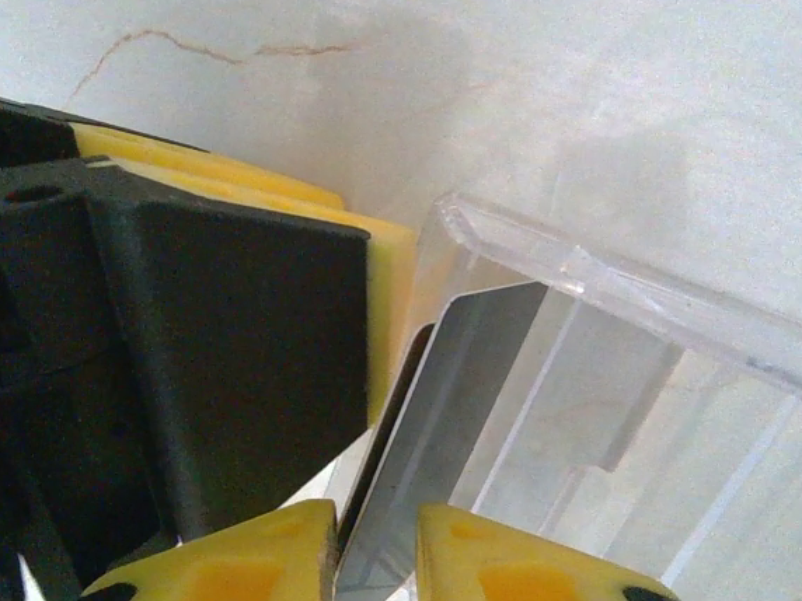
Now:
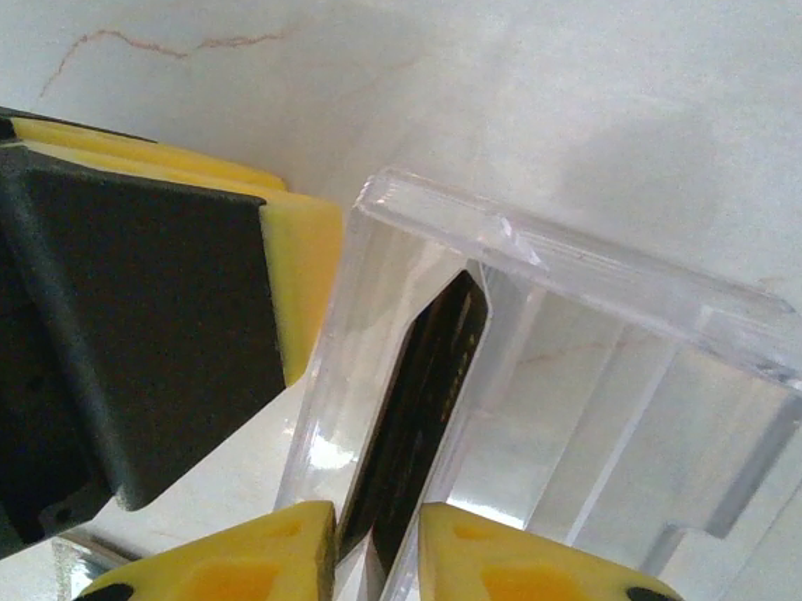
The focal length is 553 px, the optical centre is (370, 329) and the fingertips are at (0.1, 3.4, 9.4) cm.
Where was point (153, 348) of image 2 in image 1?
[239, 391]
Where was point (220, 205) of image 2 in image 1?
[331, 239]
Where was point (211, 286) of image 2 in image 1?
[303, 325]
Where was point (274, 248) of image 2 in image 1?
[375, 285]
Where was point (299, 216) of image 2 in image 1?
[397, 249]
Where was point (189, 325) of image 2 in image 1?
[279, 366]
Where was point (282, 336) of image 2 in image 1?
[371, 377]
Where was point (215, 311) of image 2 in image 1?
[305, 351]
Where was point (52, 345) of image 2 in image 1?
[139, 387]
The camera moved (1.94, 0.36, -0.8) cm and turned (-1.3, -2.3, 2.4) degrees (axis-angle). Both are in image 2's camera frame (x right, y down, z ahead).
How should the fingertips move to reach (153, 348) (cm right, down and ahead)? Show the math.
Same point in image 1: (239, 391)
Lens distortion: small
With the camera's turn undone = (239, 391) rotated by (1.3, 2.3, -2.4) degrees = (265, 383)
Shift in x = 265 − 153 = 112 px
Pixels from centre = 265 − 370 = -105 px
Depth = (focal length × move right − pixels from centre × move ahead) ÷ shift = (553 × 1.94 − (-105) × (-0.8)) ÷ 112 = (1072.82 − 84) ÷ 112 = 988.82 ÷ 112 = 8.8 cm
Right of the camera = (x − centre x) × depth ÷ focal length = (153 − 370) × 8.8 ÷ 553 = -3.5 cm
Down from the camera = (y − centre y) × depth ÷ focal length = (348 − 329) × 8.8 ÷ 553 = 0.3 cm
Offset = (right, down, depth) − fingertips = (-3.5, 0.3, 8.8) − (0.1, 3.4, 9.4) = (-3.6, -3.1, -0.6) cm
Between the fingers? no
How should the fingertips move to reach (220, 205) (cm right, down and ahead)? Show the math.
Same point in image 1: (331, 239)
Lens distortion: small
With the camera's turn undone = (331, 239) rotated by (1.3, 2.3, -2.4) degrees = (349, 228)
Shift in x = 349 − 220 = 129 px
Pixels from centre = 349 − 370 = -21 px
Depth = (focal length × move right − pixels from centre × move ahead) ÷ shift = (553 × 1.94 − (-21) × (-0.8)) ÷ 129 = (1072.82 − 16.8) ÷ 129 = 1056.02 ÷ 129 = 8.2 cm
Right of the camera = (x − centre x) × depth ÷ focal length = (220 − 370) × 8.2 ÷ 553 = -2.2 cm
Down from the camera = (y − centre y) × depth ÷ focal length = (205 − 329) × 8.2 ÷ 553 = -1.8 cm
Offset = (right, down, depth) − fingertips = (-2.2, -1.8, 8.2) − (0.1, 3.4, 9.4) = (-2.3, -5.2, -1.2) cm
Between the fingers? no
